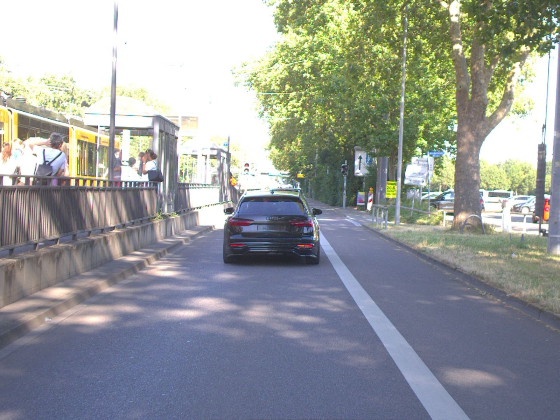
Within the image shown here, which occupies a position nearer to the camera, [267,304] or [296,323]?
[296,323]

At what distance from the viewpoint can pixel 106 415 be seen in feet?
26.0

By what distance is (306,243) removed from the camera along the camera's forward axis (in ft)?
71.7

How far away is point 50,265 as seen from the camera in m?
15.1

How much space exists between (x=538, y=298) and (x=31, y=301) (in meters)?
6.21

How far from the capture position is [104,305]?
1480 centimetres

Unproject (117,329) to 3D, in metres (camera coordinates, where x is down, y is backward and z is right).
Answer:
(1.24, -12.52, -1.70)

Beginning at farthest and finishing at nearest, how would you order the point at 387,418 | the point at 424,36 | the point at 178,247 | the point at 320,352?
the point at 424,36 → the point at 178,247 → the point at 320,352 → the point at 387,418

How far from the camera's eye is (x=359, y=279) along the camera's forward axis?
762 inches

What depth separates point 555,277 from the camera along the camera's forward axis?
18563 mm

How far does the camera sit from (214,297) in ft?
53.2

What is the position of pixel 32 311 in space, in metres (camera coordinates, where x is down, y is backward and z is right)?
(1.08, -12.91, -2.66)

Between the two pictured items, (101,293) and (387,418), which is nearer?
(387,418)

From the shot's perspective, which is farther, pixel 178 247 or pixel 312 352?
pixel 178 247

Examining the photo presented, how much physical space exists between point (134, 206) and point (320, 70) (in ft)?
187

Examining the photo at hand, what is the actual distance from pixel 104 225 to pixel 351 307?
658cm

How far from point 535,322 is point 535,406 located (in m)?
5.32

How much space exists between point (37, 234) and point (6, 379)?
19.5 ft

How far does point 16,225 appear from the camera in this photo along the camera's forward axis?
13.8 m

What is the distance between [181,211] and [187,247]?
18.5ft

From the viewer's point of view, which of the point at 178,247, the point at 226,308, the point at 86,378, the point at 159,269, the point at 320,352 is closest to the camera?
the point at 86,378

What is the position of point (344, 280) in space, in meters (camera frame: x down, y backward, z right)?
(1.11, -19.14, 1.02)

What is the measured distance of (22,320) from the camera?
12.1 m
